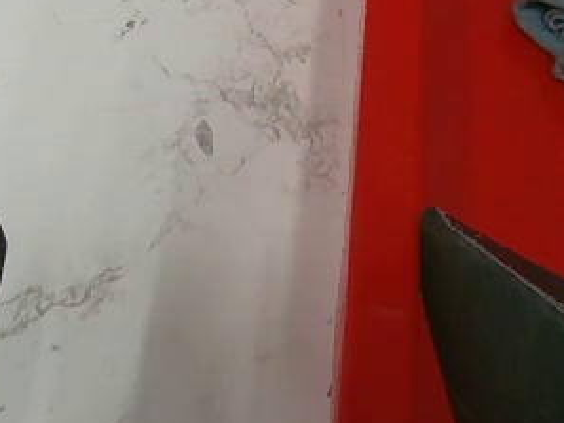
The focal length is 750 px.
How far does the camera sit from the spot at pixel x=101, y=109? ~24.7cm
Give an estimate of the distance between the spot at pixel x=314, y=387 and the spot at pixel x=185, y=410. ~3.6cm
From the camera's point of view, is the spot at pixel x=314, y=387 or the spot at pixel x=160, y=101 farther away? the spot at pixel x=160, y=101
Give me the range from the camera to the spot at pixel x=270, y=296. ~22.5cm
Camera-to-spot at pixel x=37, y=374 range? ~20.7cm
I want to know how far the spot at pixel x=310, y=353 is from the camera. ~21.9cm
Camera distance of the spot at pixel x=185, y=410? ~20.8cm
